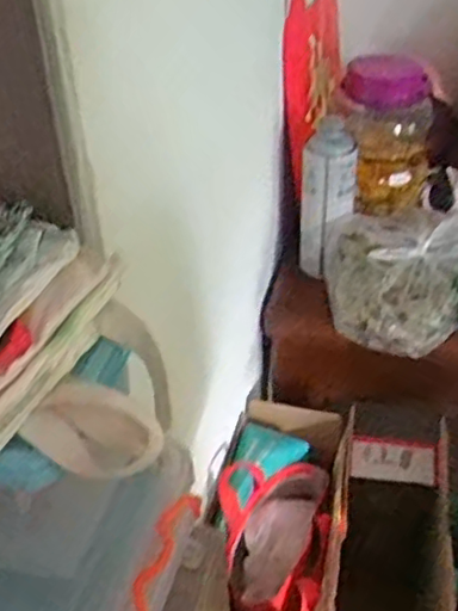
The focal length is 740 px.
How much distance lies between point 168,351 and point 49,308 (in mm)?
660

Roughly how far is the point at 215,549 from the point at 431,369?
17.32 inches

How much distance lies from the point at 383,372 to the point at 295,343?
146 millimetres

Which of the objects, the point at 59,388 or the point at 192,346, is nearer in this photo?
the point at 59,388

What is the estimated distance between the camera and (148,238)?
1.093 meters

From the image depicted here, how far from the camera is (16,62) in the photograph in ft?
1.443

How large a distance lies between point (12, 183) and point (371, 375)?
0.795 m

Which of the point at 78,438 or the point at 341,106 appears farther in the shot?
the point at 341,106

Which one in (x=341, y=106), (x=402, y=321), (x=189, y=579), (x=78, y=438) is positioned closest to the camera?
(x=78, y=438)

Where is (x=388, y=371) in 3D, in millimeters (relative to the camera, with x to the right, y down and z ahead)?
(250, 104, 1152)

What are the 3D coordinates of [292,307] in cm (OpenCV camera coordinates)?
(10.0, 0.3, 115.2)

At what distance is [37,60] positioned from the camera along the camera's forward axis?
43.4 centimetres

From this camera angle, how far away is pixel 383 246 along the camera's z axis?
3.513ft

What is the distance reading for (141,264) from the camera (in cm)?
109.7

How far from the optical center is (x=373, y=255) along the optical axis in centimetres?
106.5

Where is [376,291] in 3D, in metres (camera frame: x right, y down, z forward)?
(0.206, -0.019, 1.028)

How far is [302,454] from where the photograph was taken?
3.353ft

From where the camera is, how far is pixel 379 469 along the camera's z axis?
1.090 meters

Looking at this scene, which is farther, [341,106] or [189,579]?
[341,106]

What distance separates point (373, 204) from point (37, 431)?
88.2 centimetres

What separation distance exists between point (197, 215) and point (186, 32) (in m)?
0.256

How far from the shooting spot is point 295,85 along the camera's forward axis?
1.137 meters

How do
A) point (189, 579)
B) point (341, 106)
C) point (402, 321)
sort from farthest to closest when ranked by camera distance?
point (341, 106), point (402, 321), point (189, 579)
